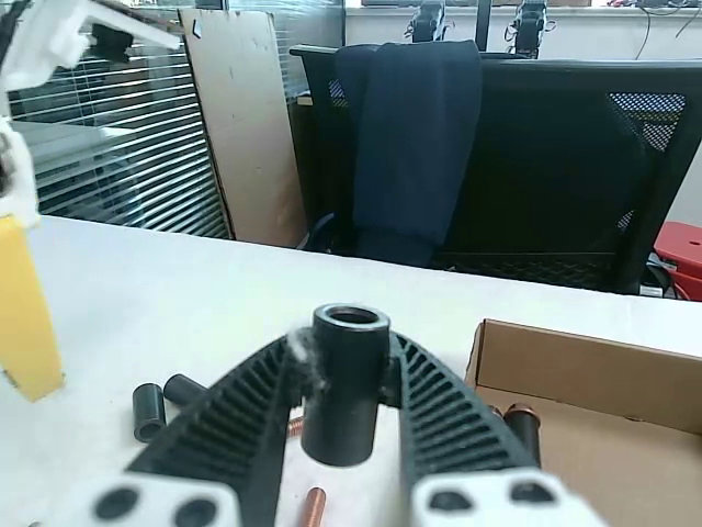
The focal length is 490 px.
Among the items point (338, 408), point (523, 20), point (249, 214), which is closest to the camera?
point (338, 408)

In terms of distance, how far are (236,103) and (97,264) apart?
839 millimetres

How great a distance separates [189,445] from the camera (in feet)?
0.292

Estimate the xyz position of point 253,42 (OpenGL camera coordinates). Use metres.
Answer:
(-0.283, 0.582, -1.305)

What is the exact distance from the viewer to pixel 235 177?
1.217 m

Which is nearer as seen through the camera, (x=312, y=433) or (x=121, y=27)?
(x=312, y=433)

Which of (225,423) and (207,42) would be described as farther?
(207,42)

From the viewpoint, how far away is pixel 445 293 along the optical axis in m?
0.427

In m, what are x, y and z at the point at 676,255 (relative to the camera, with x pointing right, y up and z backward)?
(0.696, 0.019, -1.100)

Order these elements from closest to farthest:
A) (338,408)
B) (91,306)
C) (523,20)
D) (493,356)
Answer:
(338,408), (493,356), (91,306), (523,20)

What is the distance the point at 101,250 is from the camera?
0.509m

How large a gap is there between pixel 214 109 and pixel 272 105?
28.9 cm

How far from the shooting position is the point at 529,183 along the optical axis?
0.557m

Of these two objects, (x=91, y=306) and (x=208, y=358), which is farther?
(x=91, y=306)

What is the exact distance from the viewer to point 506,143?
0.515 m

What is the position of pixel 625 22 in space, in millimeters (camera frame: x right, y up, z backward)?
(828, 757, -1553)

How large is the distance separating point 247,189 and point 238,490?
1.239 m

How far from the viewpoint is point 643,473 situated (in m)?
0.257

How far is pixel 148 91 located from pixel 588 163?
0.931 meters

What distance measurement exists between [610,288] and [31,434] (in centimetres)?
65.5

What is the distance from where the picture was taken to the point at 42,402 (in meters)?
0.314

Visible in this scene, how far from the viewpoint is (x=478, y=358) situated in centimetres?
30.4

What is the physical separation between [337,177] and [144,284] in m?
0.280
